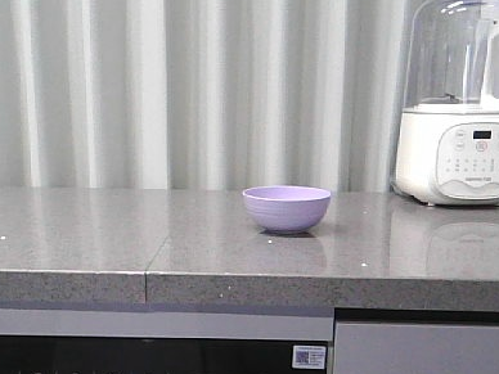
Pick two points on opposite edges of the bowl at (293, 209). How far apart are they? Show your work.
Real span ≈ 11.7 cm
Edge pixels: (246, 209), (326, 209)
Span in pixels = 326 − 246 = 80 px
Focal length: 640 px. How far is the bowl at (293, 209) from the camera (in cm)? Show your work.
Distance from the camera = focal length × real span ÷ span in pixels = 640 × 11.7 ÷ 80 = 93.6 cm
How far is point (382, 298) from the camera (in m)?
0.749
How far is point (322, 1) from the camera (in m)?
1.261
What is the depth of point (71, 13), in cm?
131.8
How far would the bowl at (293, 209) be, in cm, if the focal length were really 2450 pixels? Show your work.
Distance from the camera = focal length × real span ÷ span in pixels = 2450 × 11.7 ÷ 80 = 358.3 cm
